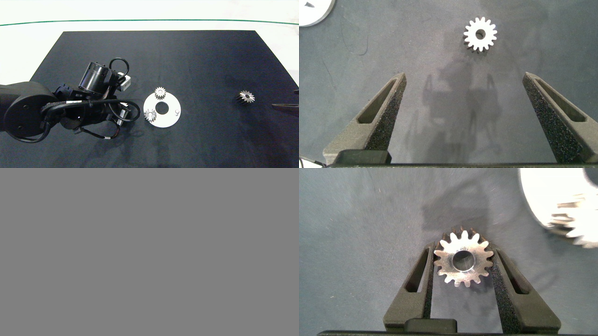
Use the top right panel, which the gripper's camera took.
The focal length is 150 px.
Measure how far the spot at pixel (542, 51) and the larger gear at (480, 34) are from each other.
roughly 11.2 cm
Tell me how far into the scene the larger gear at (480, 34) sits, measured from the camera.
roughly 24.8 cm
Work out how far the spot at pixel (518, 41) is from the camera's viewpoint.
roughly 25.7 cm
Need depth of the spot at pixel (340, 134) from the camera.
roughly 7.0 cm
